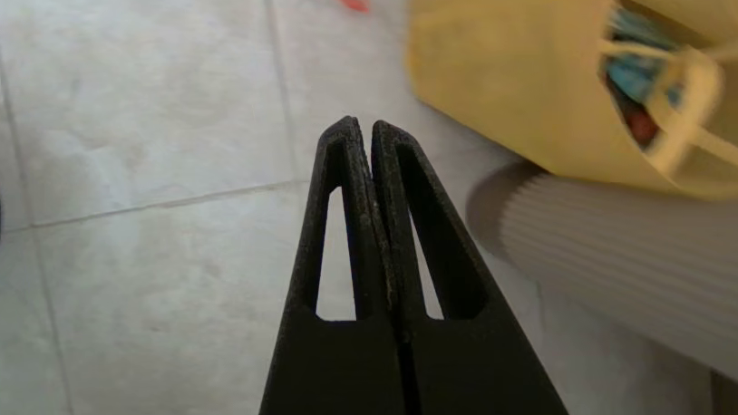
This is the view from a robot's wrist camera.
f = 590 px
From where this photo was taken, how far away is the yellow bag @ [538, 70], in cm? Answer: 55.0
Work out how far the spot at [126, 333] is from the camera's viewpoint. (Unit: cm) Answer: 66.8
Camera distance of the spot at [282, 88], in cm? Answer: 67.5
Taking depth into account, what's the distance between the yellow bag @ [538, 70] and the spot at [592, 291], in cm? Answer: 21.4
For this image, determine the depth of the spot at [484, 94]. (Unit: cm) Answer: 63.1
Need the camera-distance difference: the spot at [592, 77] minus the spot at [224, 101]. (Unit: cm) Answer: -21.7
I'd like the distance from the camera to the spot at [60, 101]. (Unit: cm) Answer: 60.6
